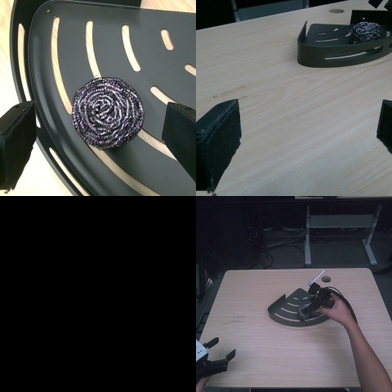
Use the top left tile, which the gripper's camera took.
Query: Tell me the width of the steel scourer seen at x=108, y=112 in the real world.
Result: 5.4 cm.
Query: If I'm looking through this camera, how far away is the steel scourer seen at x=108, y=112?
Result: 13.4 cm.
